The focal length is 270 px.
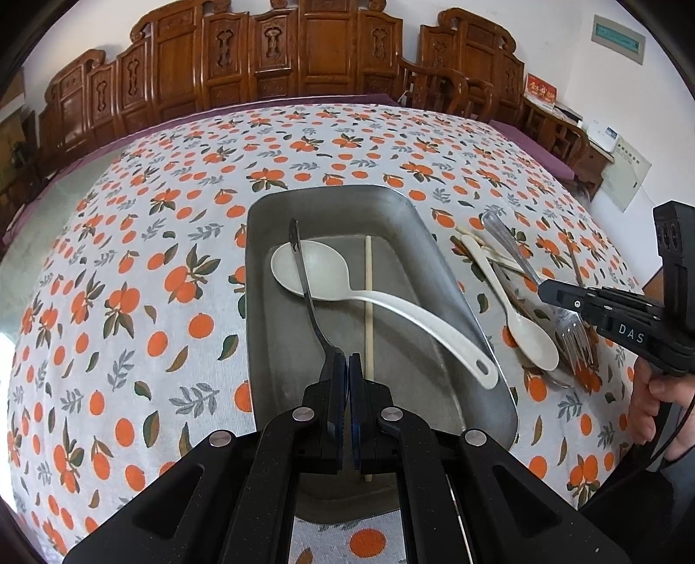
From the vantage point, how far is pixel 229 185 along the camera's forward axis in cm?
28.8

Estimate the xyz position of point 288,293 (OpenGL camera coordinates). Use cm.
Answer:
(-4.5, 0.1, -19.9)

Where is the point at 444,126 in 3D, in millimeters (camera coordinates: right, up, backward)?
(228, 396, -505)

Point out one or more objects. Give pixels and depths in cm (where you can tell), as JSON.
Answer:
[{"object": "screen", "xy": [269, 57]}, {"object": "tray", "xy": [443, 278], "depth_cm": 16.5}, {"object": "ladle", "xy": [313, 269], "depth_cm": 20.7}]

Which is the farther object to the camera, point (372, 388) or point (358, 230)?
point (358, 230)

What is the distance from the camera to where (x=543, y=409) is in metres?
0.157

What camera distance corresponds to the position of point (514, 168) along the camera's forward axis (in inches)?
16.46

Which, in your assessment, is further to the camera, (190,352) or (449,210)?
(449,210)

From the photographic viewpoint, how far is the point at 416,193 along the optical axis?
11.86 inches

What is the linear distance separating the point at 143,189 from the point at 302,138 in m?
0.268

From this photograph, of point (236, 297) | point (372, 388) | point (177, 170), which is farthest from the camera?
point (177, 170)

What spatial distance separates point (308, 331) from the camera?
0.182m

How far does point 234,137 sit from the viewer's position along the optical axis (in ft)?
1.261

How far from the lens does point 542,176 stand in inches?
16.98

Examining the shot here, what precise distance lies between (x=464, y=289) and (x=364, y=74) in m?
1.241

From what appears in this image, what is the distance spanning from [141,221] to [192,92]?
110.1 cm

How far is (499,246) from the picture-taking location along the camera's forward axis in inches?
10.32

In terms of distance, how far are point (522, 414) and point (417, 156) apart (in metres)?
0.376
